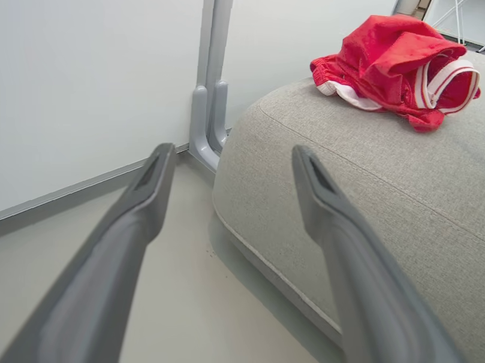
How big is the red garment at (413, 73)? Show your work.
Actual size: about 18.0 cm
Edges: (342, 45), (474, 98)
Size in pixels = sqrt((474 - 342)^2 + (98 - 45)^2) = 142 px
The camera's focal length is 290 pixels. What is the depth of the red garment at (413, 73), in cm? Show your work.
Depth = focal length * actual size / size in pixels = 290 * 18.0 / 142 = 36.8 cm
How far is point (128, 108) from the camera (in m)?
0.60
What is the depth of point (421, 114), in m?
0.37
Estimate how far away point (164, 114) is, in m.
0.68
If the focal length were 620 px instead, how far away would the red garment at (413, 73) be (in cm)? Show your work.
Depth = focal length * actual size / size in pixels = 620 * 18.0 / 142 = 78.6 cm
